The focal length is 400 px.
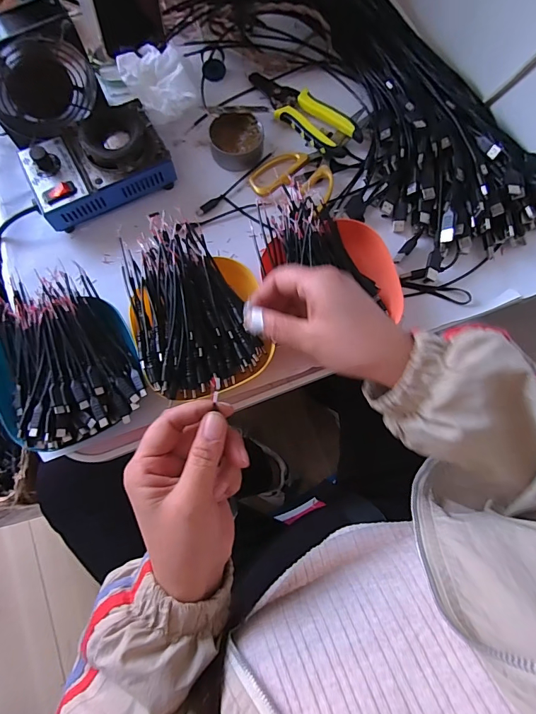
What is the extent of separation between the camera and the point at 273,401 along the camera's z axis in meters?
0.905

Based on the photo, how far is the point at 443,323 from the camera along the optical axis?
1.420 ft

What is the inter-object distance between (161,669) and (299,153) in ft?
1.624

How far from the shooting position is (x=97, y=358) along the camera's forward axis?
38.4 cm

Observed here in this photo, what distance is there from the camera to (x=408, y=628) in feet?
0.752

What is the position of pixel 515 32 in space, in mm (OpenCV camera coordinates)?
(259, -341, 418)

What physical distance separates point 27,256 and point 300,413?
620 millimetres

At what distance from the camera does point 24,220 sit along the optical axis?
1.463 ft

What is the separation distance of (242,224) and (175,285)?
0.126 metres

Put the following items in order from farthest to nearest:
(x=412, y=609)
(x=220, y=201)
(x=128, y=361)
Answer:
(x=220, y=201), (x=128, y=361), (x=412, y=609)

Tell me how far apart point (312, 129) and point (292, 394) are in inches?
21.93

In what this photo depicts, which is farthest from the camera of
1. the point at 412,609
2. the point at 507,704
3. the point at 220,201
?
the point at 220,201

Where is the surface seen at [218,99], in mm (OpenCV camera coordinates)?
(-62, -327, 505)

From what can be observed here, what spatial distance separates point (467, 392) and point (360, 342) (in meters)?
0.075

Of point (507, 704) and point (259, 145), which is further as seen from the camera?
point (259, 145)

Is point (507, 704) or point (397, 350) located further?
point (397, 350)

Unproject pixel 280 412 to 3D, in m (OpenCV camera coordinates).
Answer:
(0.028, 0.126, 0.907)

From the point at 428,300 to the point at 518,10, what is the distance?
305mm

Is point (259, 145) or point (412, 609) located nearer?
point (412, 609)

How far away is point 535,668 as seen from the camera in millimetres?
161

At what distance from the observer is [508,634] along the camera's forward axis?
7.82 inches

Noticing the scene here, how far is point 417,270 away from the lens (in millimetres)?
433

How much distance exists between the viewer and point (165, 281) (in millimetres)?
395
